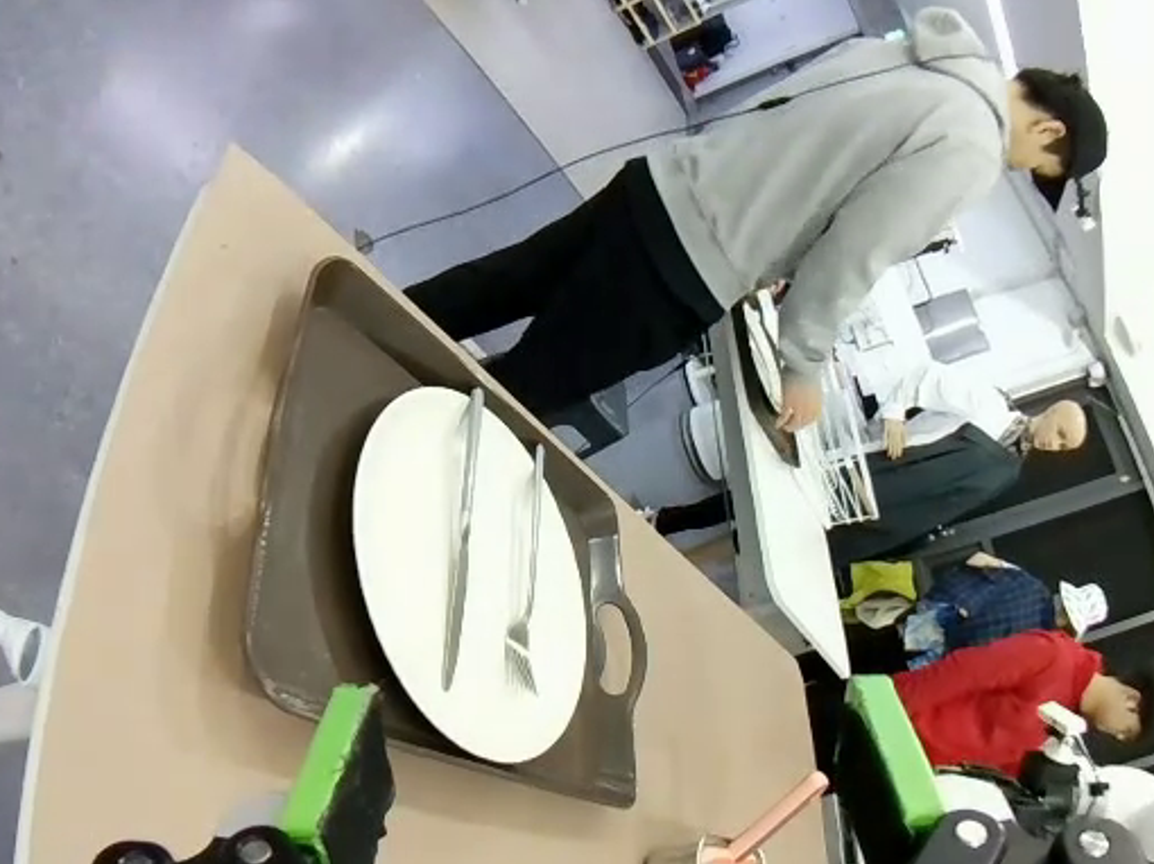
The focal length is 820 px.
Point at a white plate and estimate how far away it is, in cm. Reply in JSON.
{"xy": [410, 467], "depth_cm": 51.1}
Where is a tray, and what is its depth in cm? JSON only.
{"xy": [360, 349], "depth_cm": 52.3}
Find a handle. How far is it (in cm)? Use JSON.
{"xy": [781, 813], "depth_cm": 67.8}
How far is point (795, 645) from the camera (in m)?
1.55
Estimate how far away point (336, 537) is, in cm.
45.2
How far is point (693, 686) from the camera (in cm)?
87.0
